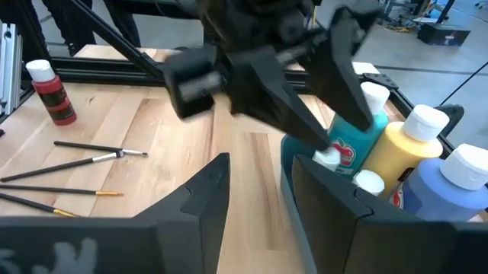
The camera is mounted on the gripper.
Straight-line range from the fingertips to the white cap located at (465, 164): six inches.
